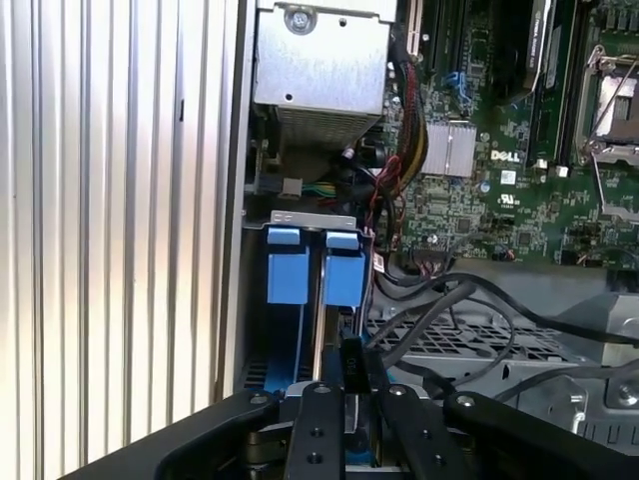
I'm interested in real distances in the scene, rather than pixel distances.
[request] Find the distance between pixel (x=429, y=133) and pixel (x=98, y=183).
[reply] About 0.285 metres
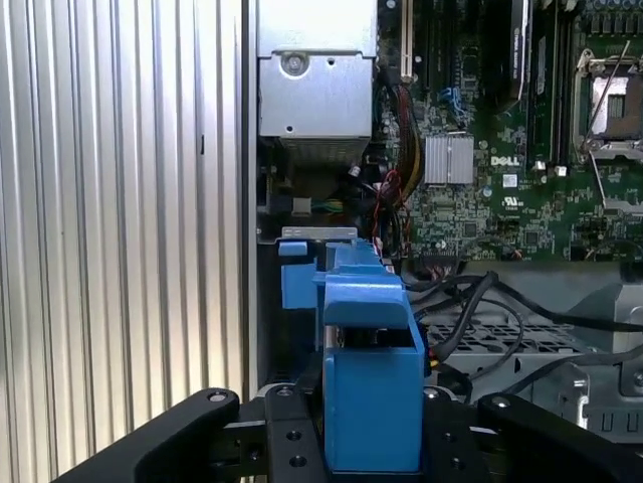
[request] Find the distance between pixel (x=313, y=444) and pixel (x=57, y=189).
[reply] About 0.395 metres
